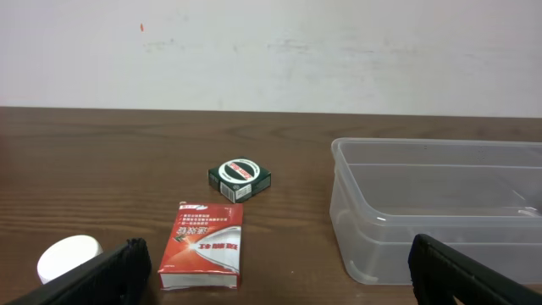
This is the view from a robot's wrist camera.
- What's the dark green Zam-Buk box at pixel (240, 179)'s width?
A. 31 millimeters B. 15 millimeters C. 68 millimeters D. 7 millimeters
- C. 68 millimeters
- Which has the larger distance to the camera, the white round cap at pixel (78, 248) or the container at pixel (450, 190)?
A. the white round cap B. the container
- B. the container
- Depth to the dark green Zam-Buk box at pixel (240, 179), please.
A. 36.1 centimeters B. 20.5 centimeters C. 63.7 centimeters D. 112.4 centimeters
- A. 36.1 centimeters
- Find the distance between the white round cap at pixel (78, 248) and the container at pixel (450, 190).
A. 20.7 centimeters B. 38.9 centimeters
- B. 38.9 centimeters
